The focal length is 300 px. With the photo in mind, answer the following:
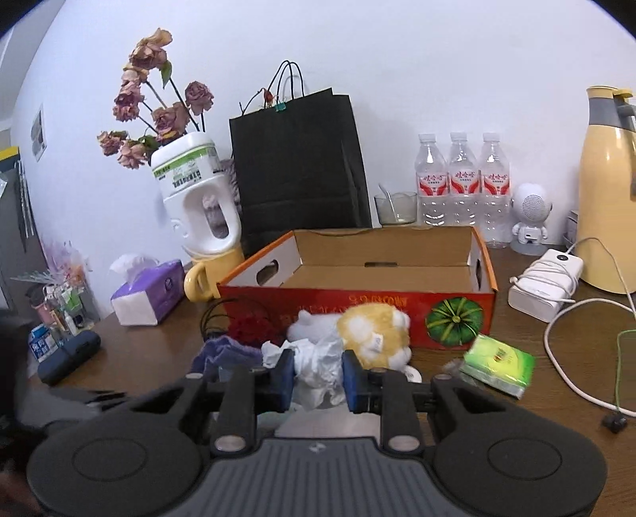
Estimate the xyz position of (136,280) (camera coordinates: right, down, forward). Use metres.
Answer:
(-0.317, -0.011, 0.446)

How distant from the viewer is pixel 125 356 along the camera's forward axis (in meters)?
0.373

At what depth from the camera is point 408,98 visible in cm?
47.5

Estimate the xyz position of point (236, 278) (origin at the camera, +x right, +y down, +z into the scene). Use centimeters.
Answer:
(-11.4, -1.1, 39.7)

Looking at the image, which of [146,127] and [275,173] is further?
[146,127]

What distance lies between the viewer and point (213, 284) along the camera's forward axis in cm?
48.6

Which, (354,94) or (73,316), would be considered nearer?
(354,94)

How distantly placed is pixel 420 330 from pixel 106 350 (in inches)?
18.71

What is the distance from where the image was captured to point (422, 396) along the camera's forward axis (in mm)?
85

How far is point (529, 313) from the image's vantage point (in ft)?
0.977

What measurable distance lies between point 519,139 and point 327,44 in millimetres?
435

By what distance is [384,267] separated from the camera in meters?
0.495

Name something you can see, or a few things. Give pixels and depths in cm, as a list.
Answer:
- yellow-and-white plush toy (373, 330): 20.1 cm
- green packet (496, 362): 21.5 cm
- white charger (545, 282): 29.5 cm
- purple tissue box (146, 290): 42.1 cm
- black bag (298, 167): 52.4 cm

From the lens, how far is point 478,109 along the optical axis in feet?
1.407

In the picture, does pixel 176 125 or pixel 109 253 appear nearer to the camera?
pixel 176 125

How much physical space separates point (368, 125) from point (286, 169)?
0.192m

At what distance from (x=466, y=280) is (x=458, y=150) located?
0.825 feet

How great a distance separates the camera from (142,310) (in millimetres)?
432
